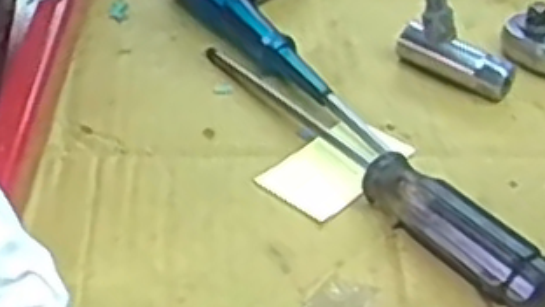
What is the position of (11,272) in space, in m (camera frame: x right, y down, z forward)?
(-0.098, 0.045, 0.385)

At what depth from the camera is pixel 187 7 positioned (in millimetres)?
609

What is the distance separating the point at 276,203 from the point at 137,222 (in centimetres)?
6.6

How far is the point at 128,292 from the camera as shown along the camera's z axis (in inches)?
17.22

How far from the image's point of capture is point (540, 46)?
0.57 metres

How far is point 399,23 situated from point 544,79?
8.8cm

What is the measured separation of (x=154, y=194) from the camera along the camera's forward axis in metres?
0.49

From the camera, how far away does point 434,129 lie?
0.54 m

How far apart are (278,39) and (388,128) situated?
0.08m

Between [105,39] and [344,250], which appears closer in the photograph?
[344,250]

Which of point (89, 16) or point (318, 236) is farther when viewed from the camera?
point (89, 16)

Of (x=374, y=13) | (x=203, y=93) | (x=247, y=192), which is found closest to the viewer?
(x=247, y=192)

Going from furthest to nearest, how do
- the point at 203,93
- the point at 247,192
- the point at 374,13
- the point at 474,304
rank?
the point at 374,13 → the point at 203,93 → the point at 247,192 → the point at 474,304

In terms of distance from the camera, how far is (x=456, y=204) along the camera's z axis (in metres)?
0.45

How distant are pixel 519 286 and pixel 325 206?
0.10 metres

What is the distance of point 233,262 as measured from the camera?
0.46 meters

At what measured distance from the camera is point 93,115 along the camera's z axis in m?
0.53

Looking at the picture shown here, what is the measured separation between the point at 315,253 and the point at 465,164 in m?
0.10

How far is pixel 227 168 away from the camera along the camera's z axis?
50.8 centimetres

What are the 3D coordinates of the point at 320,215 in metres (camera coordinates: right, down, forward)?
(0.022, 0.029, 0.481)

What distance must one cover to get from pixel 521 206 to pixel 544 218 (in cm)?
1.3

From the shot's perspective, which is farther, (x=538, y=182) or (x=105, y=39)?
(x=105, y=39)

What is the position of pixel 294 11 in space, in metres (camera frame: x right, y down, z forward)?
(0.013, -0.085, 0.615)
